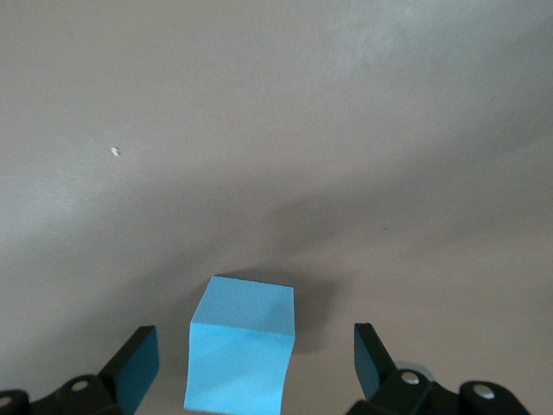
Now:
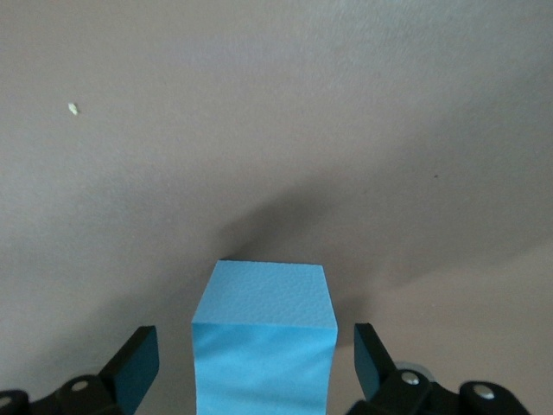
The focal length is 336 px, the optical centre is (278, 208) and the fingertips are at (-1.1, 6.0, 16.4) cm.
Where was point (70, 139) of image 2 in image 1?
[109, 173]
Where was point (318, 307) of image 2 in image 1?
[284, 320]
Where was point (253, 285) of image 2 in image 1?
[238, 299]
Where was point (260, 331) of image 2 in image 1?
[240, 335]
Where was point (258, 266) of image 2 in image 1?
[243, 284]
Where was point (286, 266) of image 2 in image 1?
[265, 286]
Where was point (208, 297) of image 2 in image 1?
[203, 305]
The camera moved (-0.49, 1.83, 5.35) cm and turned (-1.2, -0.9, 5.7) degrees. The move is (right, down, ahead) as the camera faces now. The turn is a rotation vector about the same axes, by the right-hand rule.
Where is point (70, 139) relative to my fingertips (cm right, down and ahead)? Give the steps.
Match in image 1: (109, 173)
Lens distortion: small
Corrected for the turn = (109, 173) rotated by (1.2, 0.9, -5.7) degrees = (112, 183)
Shift in y = 183 - 139 = 44 px
Pixels from centre = 183 - 208 = -25 px
Depth = (focal length * move down - pixels from centre * move ahead) / shift = (336 * 1.83 - (-25) * 5.35) / 44 = (614.88 - (-133.75)) / 44 = 748.63 / 44 = 17.0 cm
Right of the camera: about -10.7 cm
Down from the camera: about -3.6 cm
From the fingertips = (right, down, depth) - fingertips = (-10.7, -3.6, 17.0) - (-1.1, 6.0, 16.4) = (-9.6, -9.6, 0.6) cm
Between the fingers? no
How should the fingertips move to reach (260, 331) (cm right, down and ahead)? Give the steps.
Match in image 1: (240, 335)
Lens distortion: small
Corrected for the turn = (240, 335) rotated by (1.2, 0.9, -5.7) degrees = (258, 330)
Shift in x = 258 - 260 = -2 px, too small to triangulate
Depth: about 13.2 cm
Right of the camera = (x - centre x) * depth / focal length = (260 - 278) * 13.2 / 336 = -0.7 cm
Down from the camera = (y - centre y) * depth / focal length = (331 - 208) * 13.2 / 336 = 4.8 cm
From the fingertips = (right, down, depth) - fingertips = (-0.7, 4.8, 13.2) - (-1.1, 6.0, 16.4) = (0.4, -1.2, -3.2) cm
Between the fingers? maybe
